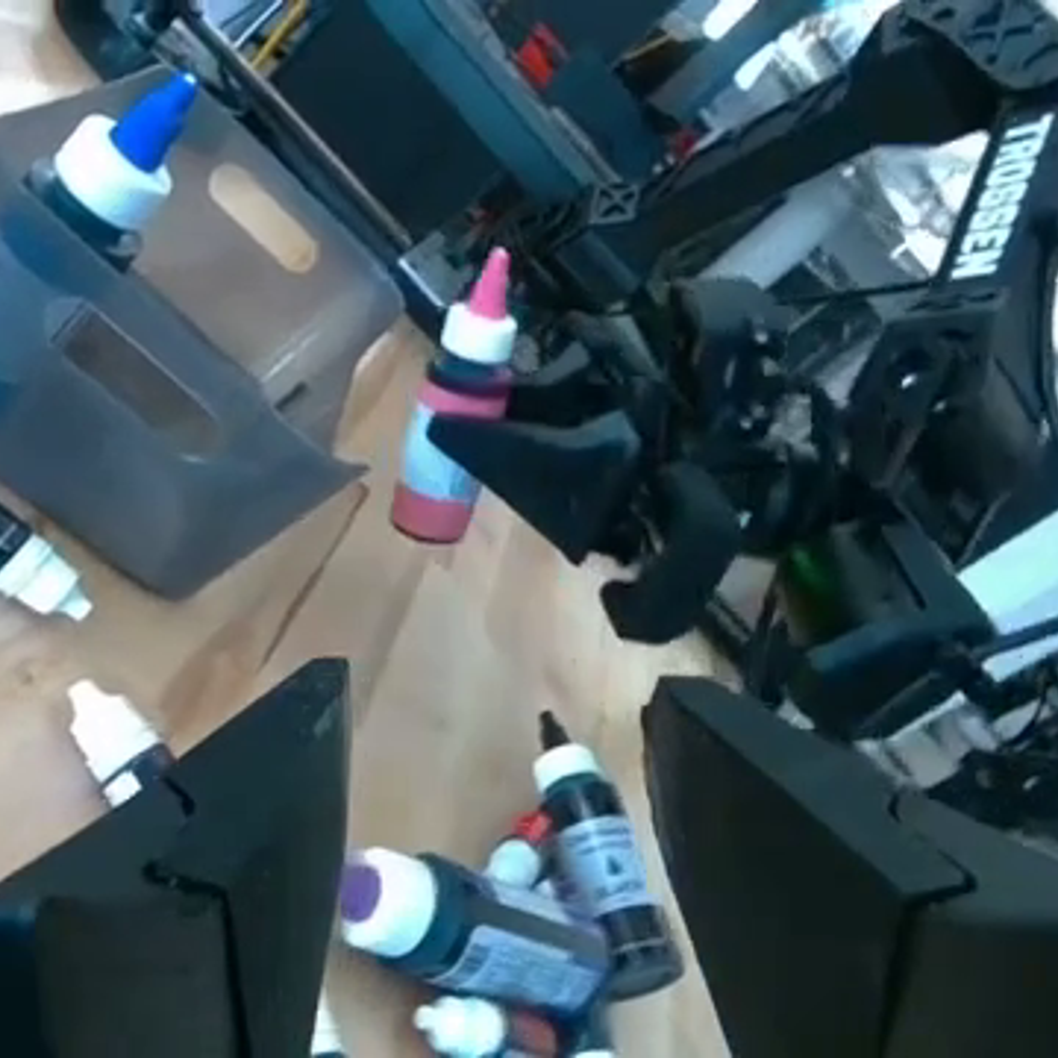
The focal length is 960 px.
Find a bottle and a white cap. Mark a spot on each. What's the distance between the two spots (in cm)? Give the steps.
Bottle: at (598, 850), depth ≈ 28.8 cm
White cap: at (389, 886), depth ≈ 22.0 cm
Gap in the image plane ≈ 6.3 cm
Depth gap = 28.8 − 22.0 = 6.8 cm
Total distance = √(gap in the image plane² + depth gap²) = √(6.3² + 6.8²) = 9.3 cm
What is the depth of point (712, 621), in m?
0.65
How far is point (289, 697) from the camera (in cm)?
9.3
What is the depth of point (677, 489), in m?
0.30
